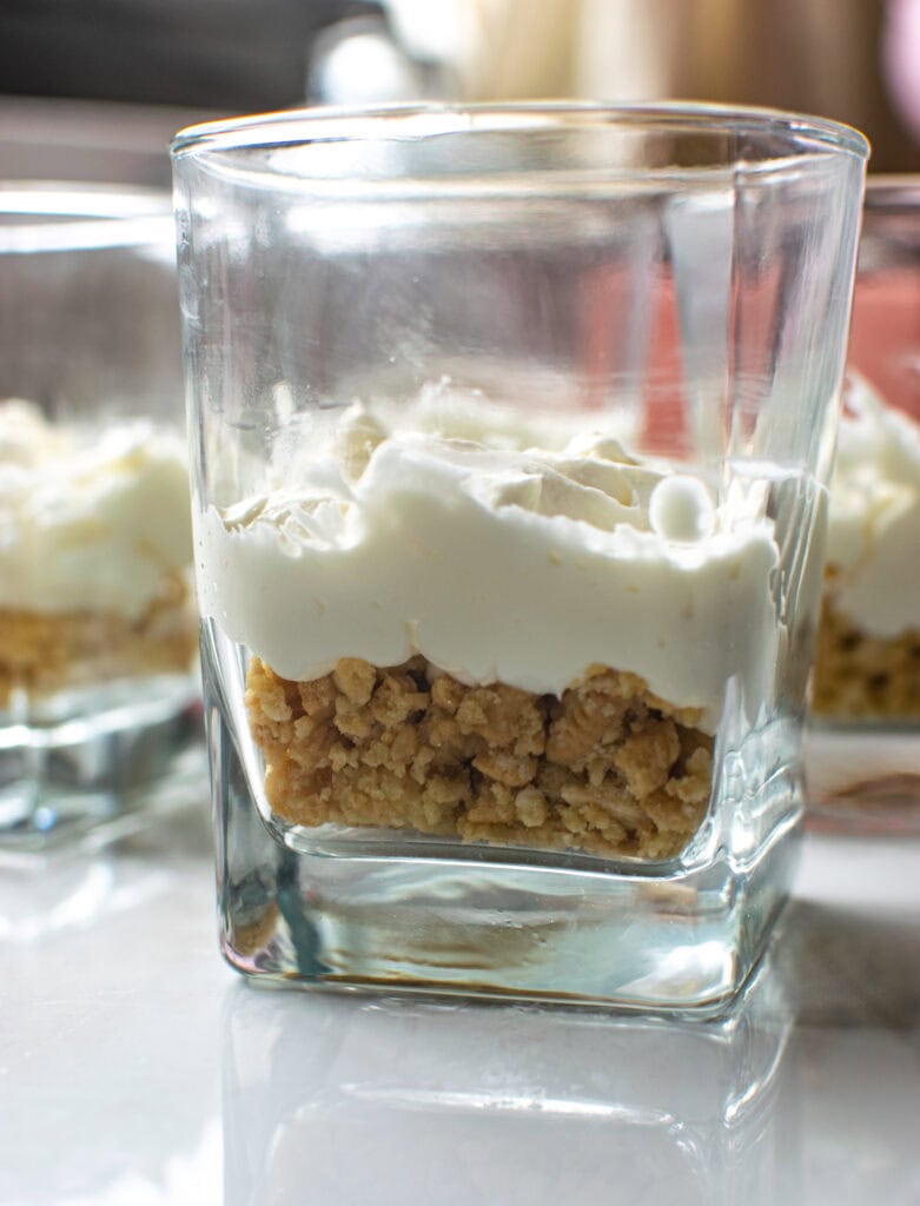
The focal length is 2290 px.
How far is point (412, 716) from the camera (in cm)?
25.3
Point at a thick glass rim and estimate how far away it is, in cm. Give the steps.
Pixel: (522, 119)
Endpoints: (170, 144), (855, 130)
Size in pixels = sqrt((855 - 170)**2 + (144 - 130)**2) = 685 px
True size ~ 7.3 cm
Depth = focal length * true size / size in pixels = 2290 * 7.3 / 685 = 24.4 cm
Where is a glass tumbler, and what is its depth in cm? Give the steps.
Pixel: (514, 531)
Endpoints: (492, 994), (528, 111)
Size in pixels = sqrt((528 - 492)**2 + (994 - 111)**2) = 884 px
True size ~ 9.8 cm
Depth = focal length * true size / size in pixels = 2290 * 9.8 / 884 = 25.4 cm
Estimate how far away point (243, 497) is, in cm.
25.9
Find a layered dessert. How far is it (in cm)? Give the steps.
Pixel: (490, 625)
Endpoints: (200, 572), (769, 680)
Size in pixels = sqrt((769 - 200)**2 + (680 - 572)**2) = 579 px
True size ~ 6.3 cm
Depth = focal length * true size / size in pixels = 2290 * 6.3 / 579 = 24.9 cm
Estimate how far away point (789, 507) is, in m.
0.25
